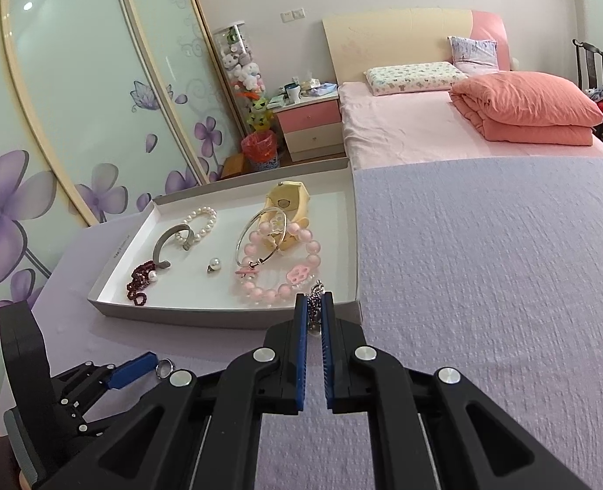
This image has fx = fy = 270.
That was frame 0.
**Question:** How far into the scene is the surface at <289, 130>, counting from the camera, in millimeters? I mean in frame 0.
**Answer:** 1831

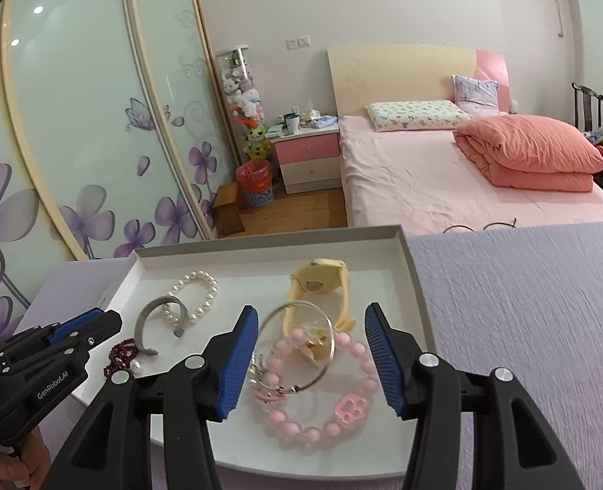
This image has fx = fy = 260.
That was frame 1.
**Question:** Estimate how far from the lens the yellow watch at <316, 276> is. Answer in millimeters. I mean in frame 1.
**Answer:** 216

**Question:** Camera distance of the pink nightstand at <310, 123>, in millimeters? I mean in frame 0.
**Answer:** 1775

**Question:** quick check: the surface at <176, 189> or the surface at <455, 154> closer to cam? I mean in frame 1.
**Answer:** surface at <455, 154>

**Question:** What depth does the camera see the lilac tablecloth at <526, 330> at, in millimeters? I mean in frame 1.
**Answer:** 152

